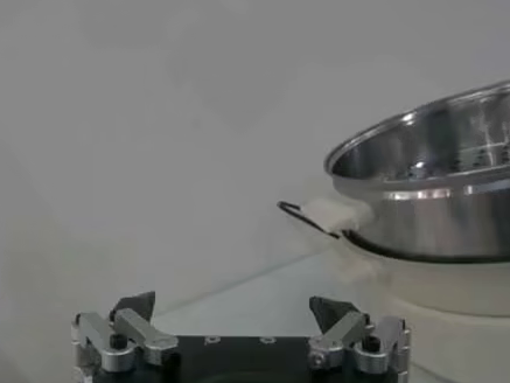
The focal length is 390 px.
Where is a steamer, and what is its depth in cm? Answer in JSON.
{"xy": [468, 180], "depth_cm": 28.5}
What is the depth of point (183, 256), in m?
0.660
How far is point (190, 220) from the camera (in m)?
0.647
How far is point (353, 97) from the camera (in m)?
0.638
